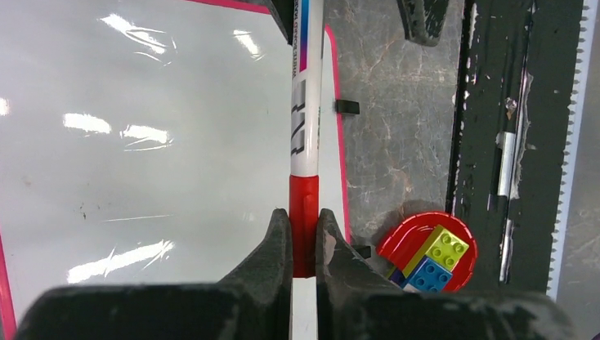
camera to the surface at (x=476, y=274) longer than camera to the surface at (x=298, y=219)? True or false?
true
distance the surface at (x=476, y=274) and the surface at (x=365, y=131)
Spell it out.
eight inches
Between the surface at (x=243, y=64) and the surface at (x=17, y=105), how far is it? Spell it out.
six inches
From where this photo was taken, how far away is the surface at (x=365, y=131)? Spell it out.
fifteen inches
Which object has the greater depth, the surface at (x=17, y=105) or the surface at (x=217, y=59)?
the surface at (x=217, y=59)
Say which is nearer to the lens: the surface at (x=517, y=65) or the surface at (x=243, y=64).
the surface at (x=243, y=64)
